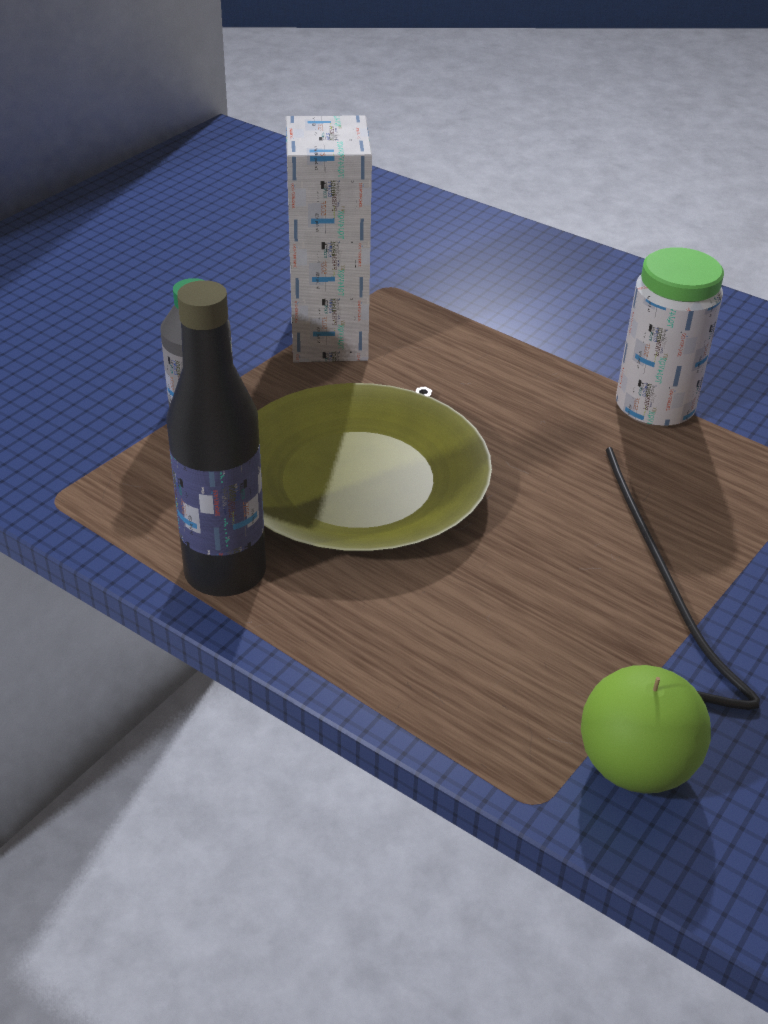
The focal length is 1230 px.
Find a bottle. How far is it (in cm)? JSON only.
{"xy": [215, 452], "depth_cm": 79.6}
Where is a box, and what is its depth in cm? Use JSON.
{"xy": [329, 236], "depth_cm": 102.5}
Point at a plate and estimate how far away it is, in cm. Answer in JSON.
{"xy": [367, 466], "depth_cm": 99.0}
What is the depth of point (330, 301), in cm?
106.6
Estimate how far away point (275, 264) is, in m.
1.24
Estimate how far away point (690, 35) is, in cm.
421.0
